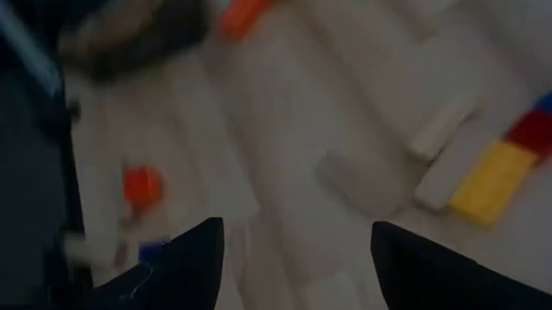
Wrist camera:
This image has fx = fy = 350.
Q: If I'm looking through this camera, how far away is point column 505, row 225? Roughly is fine. Reply in plain English.
A: Point column 505, row 225 sits 267 mm from the camera.
Q: If I'm looking through this camera, how far away is point column 499, row 51? Roughly is fine. Reply in plain English.
A: Point column 499, row 51 sits 323 mm from the camera.
Q: If I'm looking through this camera, how far away is point column 269, row 283? Roughly is fine. Reply in plain English.
A: Point column 269, row 283 sits 300 mm from the camera.
Q: If I'm looking through this camera, how far away is point column 402, row 17? Roughly is fine. Reply in plain English.
A: Point column 402, row 17 sits 368 mm from the camera.
Q: If I'm looking through this camera, how far away is point column 387, row 215? Roughly is fine. Reply in plain English.
A: Point column 387, row 215 sits 282 mm from the camera.
Q: If I'm looking through this camera, how far away is point column 116, row 283? Roughly is fine. Reply in plain English.
A: Point column 116, row 283 sits 63 mm from the camera.
